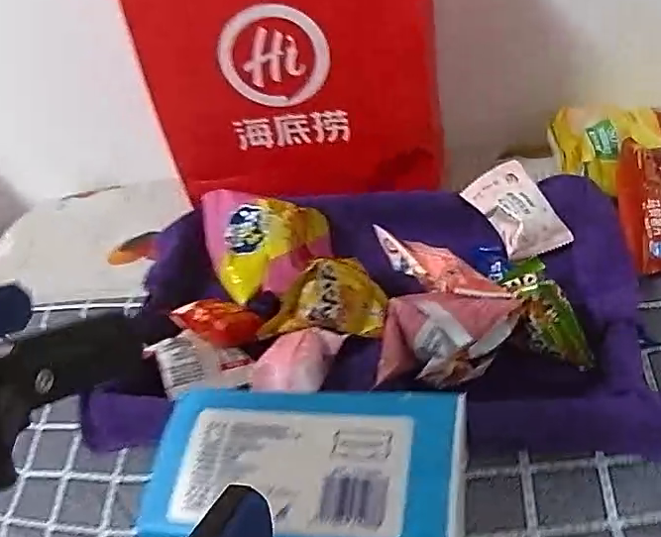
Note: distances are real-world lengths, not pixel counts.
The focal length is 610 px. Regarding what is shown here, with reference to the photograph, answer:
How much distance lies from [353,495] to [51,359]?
158 millimetres

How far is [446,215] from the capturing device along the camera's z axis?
1.512 ft

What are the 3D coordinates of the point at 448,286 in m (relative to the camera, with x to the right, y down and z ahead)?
(0.070, 0.011, 0.355)

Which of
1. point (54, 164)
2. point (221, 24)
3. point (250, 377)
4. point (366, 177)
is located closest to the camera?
point (250, 377)

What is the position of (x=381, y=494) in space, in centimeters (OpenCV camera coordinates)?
(1.9, 9.8, 25.3)

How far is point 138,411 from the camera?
1.182 ft

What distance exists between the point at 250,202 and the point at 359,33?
143 mm

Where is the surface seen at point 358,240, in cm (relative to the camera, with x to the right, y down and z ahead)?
(2.1, -2.2, 47.7)

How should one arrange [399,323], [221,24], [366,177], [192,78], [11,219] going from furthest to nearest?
1. [11,219]
2. [366,177]
3. [192,78]
4. [221,24]
5. [399,323]

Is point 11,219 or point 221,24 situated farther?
point 11,219

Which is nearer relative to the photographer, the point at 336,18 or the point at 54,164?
the point at 336,18

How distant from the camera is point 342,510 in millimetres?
252

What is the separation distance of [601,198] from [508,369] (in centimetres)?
15.6

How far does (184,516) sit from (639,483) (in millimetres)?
236

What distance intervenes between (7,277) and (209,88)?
0.309 metres

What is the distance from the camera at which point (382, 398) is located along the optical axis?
0.294m

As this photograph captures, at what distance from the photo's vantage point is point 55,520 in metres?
0.346

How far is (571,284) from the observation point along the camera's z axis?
0.395 m

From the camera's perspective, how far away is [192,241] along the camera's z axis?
496mm

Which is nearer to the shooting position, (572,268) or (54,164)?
(572,268)

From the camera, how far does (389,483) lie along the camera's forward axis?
0.841ft

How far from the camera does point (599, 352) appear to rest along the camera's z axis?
0.335 meters

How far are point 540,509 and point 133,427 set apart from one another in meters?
0.252
